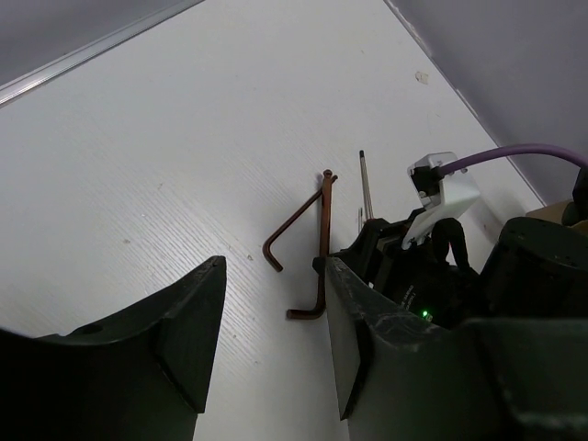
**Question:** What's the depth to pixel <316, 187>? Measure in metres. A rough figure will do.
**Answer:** 0.44 metres

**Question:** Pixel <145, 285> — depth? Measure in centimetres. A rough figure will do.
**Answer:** 33 centimetres

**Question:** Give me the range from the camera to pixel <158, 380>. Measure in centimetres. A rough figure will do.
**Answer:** 8 centimetres

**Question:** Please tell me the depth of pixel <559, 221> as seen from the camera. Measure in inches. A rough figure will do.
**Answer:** 21 inches

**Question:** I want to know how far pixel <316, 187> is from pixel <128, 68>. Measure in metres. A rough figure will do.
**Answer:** 0.24 metres

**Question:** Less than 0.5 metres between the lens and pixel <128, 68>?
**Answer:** yes

